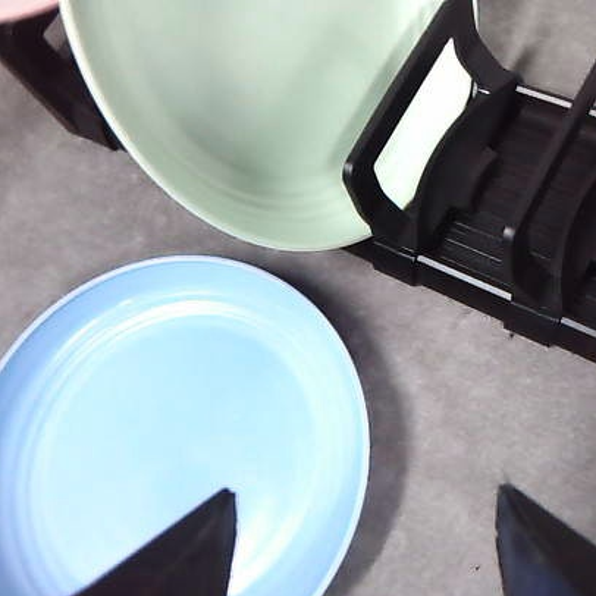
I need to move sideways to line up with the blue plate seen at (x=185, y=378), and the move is 8.9 cm to the left.
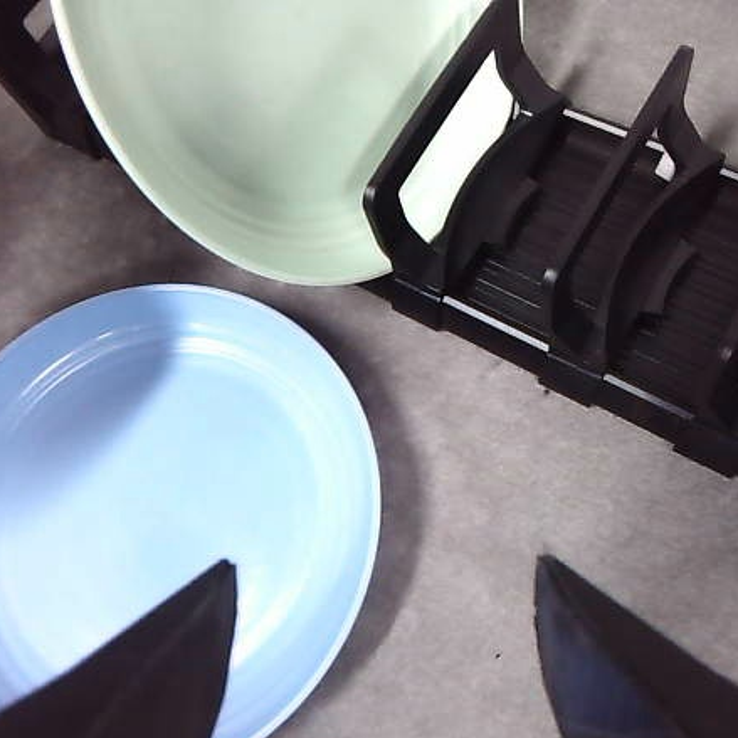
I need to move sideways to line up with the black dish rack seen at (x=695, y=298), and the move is 12.8 cm to the right.
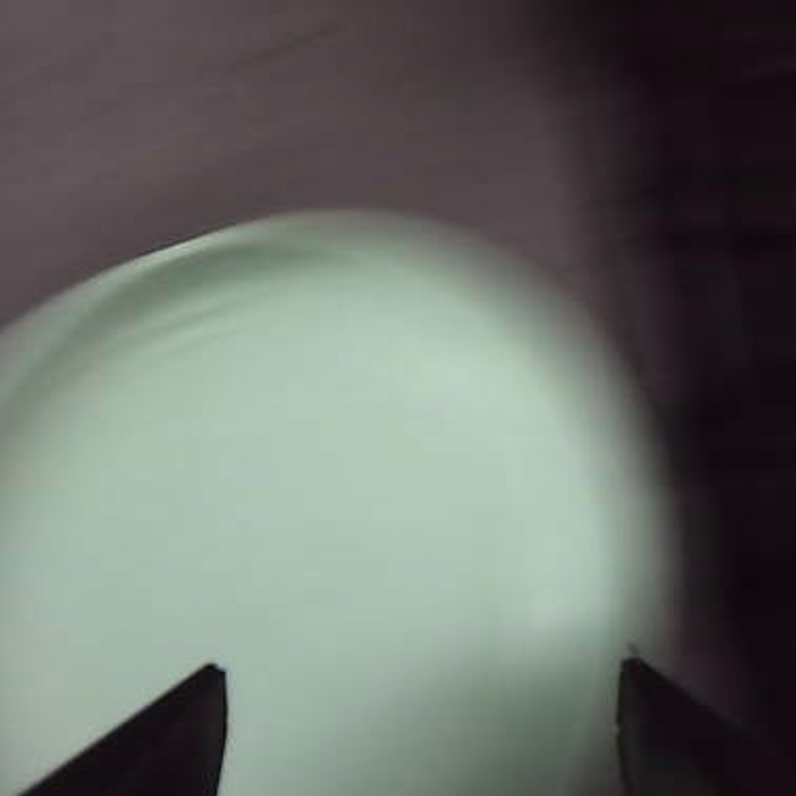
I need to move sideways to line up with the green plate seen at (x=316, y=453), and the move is 3.2 cm to the left.
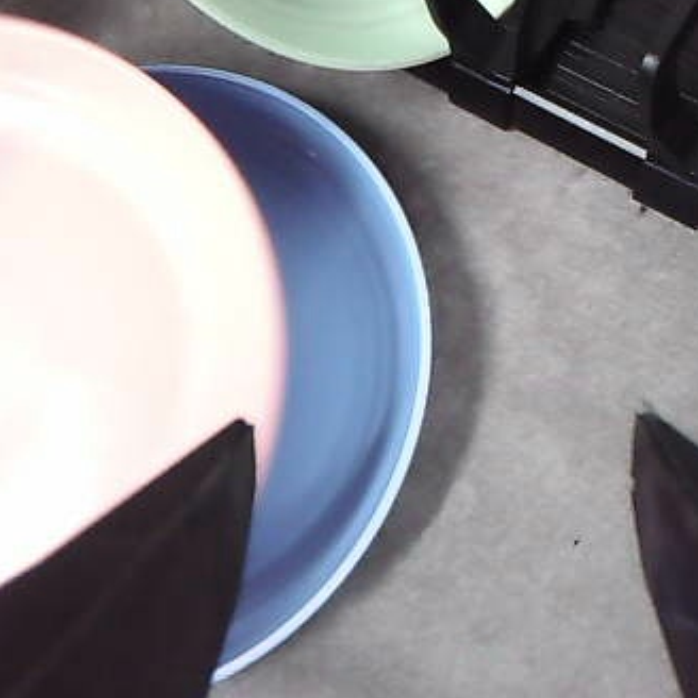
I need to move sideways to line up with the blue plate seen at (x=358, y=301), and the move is 2.6 cm to the left.
